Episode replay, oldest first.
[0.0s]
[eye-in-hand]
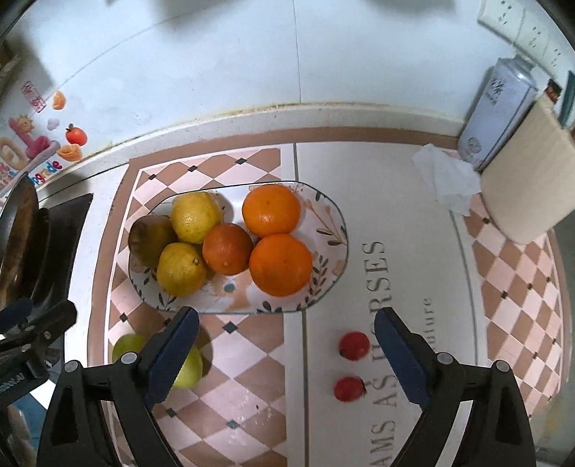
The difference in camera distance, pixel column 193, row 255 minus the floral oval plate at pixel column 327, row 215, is -46 mm.
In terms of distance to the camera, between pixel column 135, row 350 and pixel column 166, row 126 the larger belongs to pixel column 166, row 126.
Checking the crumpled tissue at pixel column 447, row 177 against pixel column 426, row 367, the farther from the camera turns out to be the crumpled tissue at pixel column 447, row 177.
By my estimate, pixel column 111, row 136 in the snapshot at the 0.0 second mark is 322 mm from the camera.
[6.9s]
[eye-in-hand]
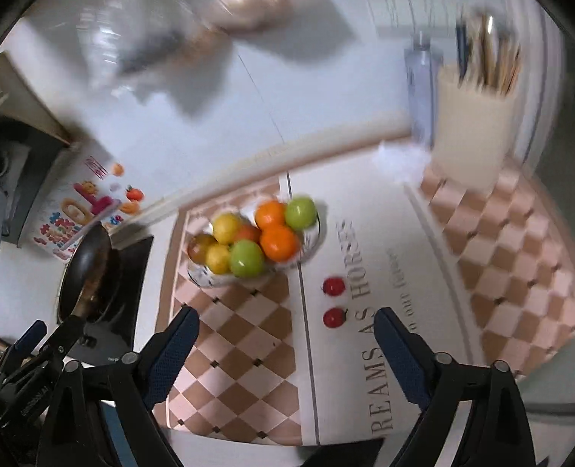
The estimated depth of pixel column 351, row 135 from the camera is 481 mm.
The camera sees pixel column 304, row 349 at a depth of 299 mm.
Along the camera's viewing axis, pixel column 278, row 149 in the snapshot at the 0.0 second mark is 341 mm out.
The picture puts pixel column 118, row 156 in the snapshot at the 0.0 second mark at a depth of 357 mm.
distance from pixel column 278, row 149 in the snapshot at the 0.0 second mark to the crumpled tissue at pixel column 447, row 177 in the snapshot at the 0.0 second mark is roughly 265 mm
